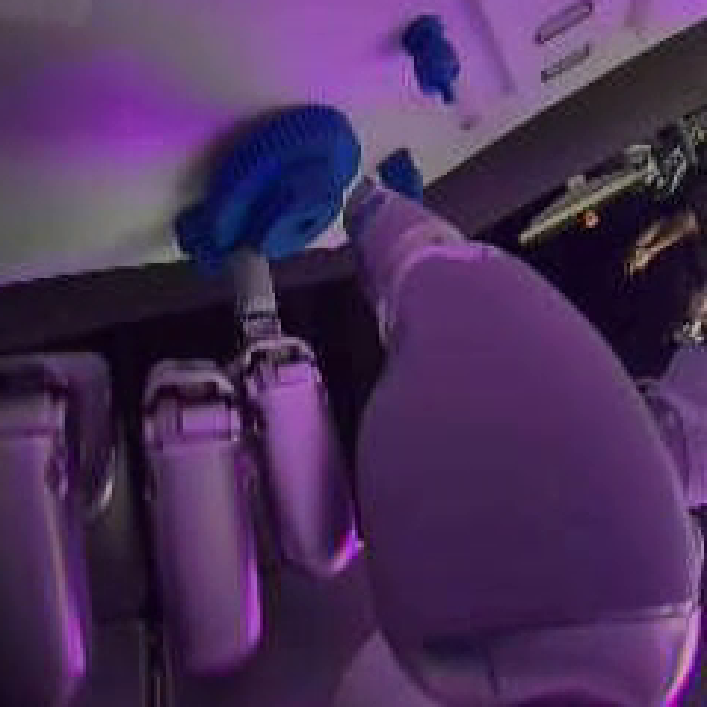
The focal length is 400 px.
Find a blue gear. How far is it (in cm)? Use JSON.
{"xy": [285, 181], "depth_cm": 12.5}
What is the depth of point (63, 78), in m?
0.065
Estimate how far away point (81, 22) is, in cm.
5.6
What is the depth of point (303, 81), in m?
0.111
